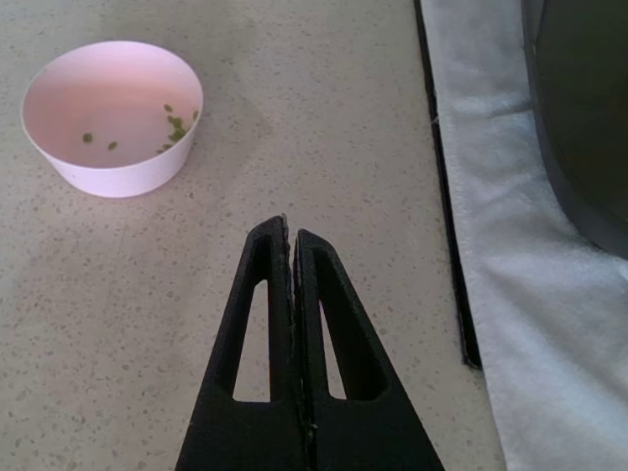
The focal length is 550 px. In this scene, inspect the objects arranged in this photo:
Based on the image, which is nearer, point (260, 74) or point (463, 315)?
point (463, 315)

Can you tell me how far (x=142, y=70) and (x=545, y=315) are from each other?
1.036ft

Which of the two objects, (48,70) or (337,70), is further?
(337,70)

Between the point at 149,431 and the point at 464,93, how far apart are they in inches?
13.02

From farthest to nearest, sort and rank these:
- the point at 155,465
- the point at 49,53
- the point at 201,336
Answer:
the point at 49,53, the point at 201,336, the point at 155,465

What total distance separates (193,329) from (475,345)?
0.164 m

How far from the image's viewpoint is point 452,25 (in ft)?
1.569

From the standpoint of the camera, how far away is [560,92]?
31.8cm

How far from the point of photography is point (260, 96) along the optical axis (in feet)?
1.391

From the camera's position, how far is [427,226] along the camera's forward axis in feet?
1.228

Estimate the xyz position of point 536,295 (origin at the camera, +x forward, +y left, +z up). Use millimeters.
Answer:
(353, -132, -37)

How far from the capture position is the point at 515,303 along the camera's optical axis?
347 mm

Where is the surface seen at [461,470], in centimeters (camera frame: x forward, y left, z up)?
(29.1, -7.5, -12.2)

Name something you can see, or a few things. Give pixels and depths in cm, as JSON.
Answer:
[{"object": "pink bowl", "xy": [112, 117], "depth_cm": 39.4}, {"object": "white cloth", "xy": [533, 289], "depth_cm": 35.5}]

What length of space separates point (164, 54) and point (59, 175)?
0.372ft

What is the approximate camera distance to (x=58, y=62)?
1.216ft

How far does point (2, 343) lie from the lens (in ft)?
0.967

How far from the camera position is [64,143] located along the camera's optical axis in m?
0.372
